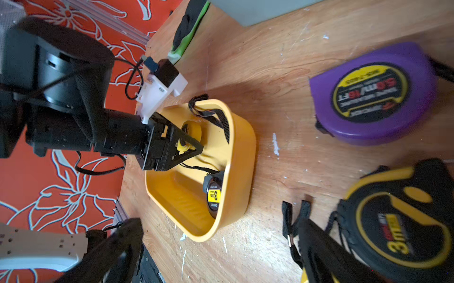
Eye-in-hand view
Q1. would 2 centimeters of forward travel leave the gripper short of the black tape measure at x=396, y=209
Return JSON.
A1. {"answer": false}

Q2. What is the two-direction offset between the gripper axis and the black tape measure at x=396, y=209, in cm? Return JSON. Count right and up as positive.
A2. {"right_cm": 10.9, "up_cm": 0.6}

